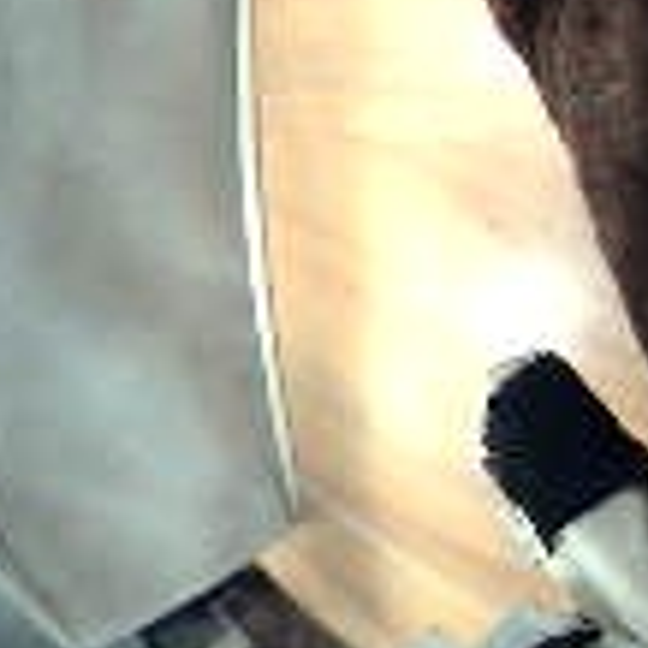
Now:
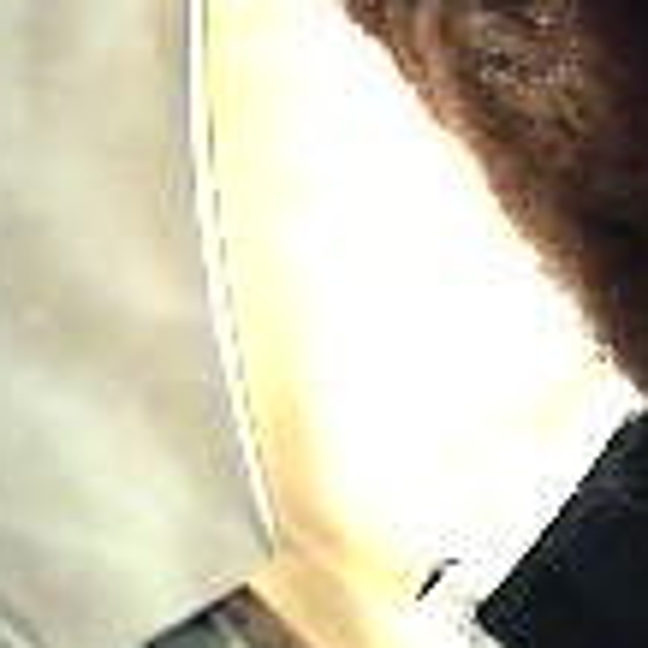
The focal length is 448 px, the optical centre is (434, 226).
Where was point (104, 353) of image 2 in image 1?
[145, 309]
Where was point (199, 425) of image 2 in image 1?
[232, 385]
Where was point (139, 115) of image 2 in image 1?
[190, 76]
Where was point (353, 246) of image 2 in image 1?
[409, 196]
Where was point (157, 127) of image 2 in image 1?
[206, 88]
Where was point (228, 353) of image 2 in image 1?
[263, 314]
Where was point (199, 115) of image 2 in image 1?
[245, 79]
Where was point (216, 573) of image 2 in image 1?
[239, 540]
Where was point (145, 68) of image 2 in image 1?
[197, 30]
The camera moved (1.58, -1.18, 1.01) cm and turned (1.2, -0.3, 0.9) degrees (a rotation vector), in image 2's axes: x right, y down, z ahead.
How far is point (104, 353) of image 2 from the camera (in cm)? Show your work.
In image 1: (145, 309)
Lens distortion: too large to triangulate
Estimated depth ≈ 14.4 cm
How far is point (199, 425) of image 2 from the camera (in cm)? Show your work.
In image 1: (232, 385)
Lens distortion: too large to triangulate
Estimated depth ≈ 18.3 cm
